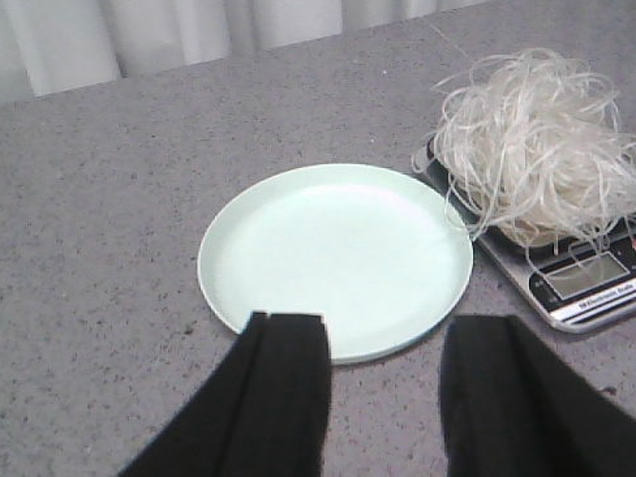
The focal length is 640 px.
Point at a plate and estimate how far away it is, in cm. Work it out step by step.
Position in the image: (360, 246)
Edge pixels: (214, 219), (459, 296)
Size in the image = √((459 - 214)² + (296 - 219)²) = 257 px
Real size ≈ 18.0 cm
Distance from the camera = focal length · real size / size in the image = 640 · 18.0 / 257 = 44.8 cm
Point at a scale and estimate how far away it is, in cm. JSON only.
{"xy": [584, 288], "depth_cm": 40.9}
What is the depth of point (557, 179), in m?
0.403
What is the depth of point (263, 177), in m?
0.522
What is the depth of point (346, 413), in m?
0.362
